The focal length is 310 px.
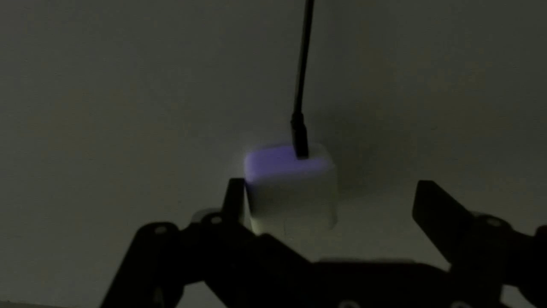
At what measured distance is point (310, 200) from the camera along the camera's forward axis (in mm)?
157

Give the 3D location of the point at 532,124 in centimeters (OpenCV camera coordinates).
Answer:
(14.7, -1.8, 18.0)

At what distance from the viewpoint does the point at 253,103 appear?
0.159 meters

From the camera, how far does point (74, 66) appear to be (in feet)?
0.470

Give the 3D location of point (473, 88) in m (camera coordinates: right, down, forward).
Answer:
(0.105, -0.035, 0.165)

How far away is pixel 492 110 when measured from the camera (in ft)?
0.567

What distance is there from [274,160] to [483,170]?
133mm

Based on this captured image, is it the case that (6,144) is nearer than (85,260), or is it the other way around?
(6,144)

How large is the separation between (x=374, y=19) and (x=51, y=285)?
0.255m

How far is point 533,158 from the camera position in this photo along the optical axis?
191 mm

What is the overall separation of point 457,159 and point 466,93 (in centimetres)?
4.2

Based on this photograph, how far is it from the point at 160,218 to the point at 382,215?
0.458 ft

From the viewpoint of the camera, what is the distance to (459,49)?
0.155 m

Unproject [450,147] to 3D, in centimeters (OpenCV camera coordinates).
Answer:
(10.2, -0.5, 18.2)

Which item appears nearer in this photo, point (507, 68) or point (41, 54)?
point (41, 54)

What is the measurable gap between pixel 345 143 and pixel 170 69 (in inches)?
3.88

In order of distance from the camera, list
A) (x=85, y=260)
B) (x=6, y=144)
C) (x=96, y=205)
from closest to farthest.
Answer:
(x=6, y=144) < (x=96, y=205) < (x=85, y=260)

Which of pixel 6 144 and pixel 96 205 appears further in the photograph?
pixel 96 205

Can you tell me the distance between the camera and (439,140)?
0.589 ft

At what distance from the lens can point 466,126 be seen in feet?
0.579

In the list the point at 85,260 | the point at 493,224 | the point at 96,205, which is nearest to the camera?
the point at 493,224

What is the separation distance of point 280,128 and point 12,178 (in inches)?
5.75

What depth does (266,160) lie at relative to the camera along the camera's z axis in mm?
160
